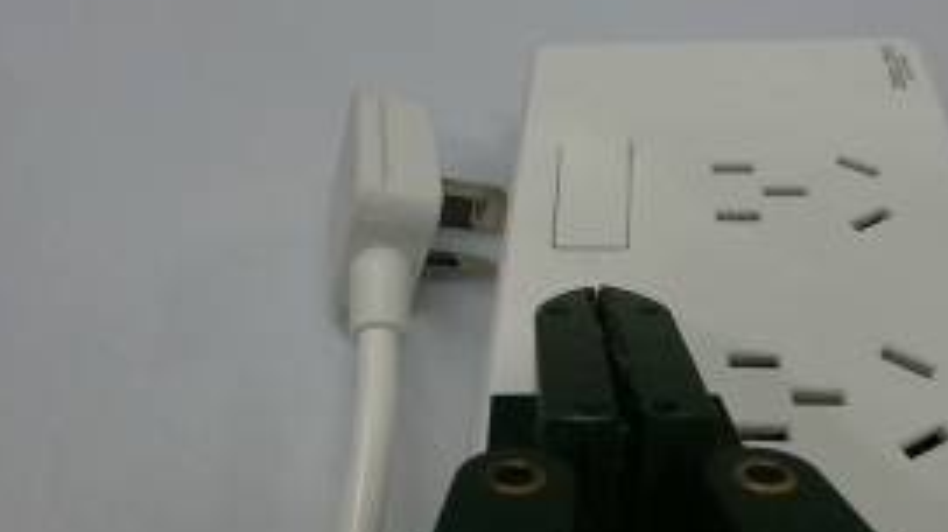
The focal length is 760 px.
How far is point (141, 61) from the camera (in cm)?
23.3
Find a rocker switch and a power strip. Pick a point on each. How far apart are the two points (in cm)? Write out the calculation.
Rocker switch: at (592, 194), depth ≈ 14.5 cm
Power strip: at (767, 288), depth ≈ 12.8 cm
Offset in the image plane ≈ 3.4 cm
Depth offset = 14.5 − 12.8 = 1.7 cm
Straight-line distance = √(offset in the image plane² + depth offset²) = √(3.4² + 1.7²) = 3.8 cm
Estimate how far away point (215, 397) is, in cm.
15.4
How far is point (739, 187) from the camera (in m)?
0.143
